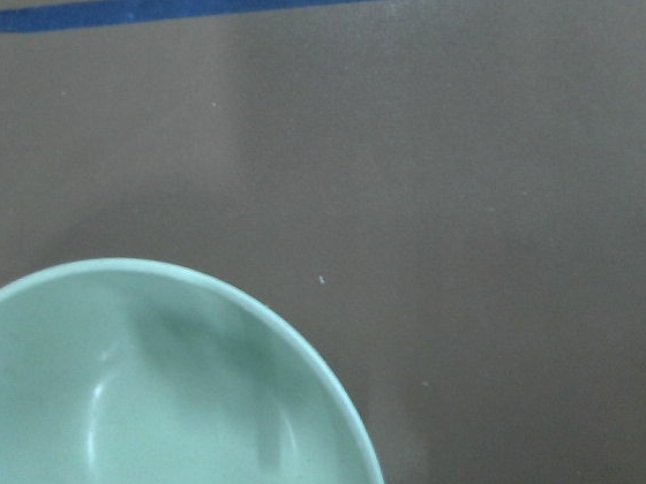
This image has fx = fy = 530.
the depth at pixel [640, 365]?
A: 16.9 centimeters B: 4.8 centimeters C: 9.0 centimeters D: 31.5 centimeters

A

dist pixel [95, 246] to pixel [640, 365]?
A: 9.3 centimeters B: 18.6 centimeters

B

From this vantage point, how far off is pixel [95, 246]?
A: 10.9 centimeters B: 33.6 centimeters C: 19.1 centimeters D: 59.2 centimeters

C

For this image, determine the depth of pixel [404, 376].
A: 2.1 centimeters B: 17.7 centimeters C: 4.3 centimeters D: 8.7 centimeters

B

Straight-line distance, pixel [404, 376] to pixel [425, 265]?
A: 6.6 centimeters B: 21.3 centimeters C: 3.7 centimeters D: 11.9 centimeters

C

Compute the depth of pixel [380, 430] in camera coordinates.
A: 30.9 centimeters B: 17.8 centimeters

B

